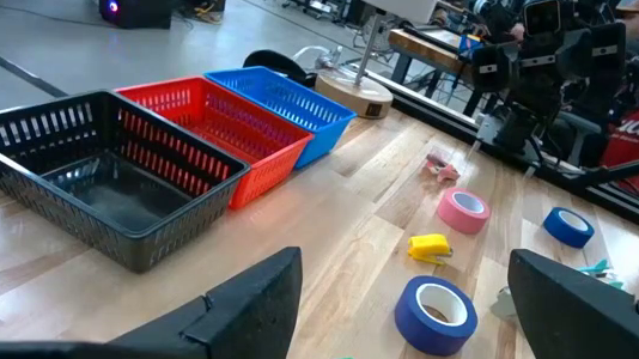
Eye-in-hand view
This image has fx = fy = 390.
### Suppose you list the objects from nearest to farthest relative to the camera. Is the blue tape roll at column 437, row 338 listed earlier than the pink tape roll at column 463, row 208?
yes

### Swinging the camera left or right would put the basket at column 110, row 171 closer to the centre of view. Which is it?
left

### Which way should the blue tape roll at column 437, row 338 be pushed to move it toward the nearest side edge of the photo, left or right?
right

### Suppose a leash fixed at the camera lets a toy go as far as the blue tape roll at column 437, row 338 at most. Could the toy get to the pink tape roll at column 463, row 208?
no

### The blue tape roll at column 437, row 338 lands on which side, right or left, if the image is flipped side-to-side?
left

